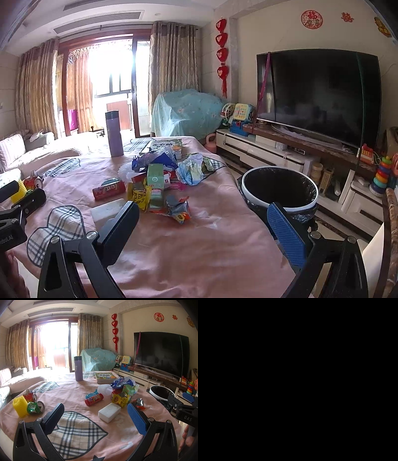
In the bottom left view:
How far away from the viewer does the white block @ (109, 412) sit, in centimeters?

Approx. 24.0 centimeters.

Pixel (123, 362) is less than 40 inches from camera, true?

No.

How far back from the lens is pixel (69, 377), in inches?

Approx. 27.4 inches.

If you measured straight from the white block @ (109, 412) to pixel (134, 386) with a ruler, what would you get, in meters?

Approx. 0.218 meters.

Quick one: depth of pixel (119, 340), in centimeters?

Approx. 179.5 centimeters.

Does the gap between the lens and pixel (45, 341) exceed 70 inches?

Yes.

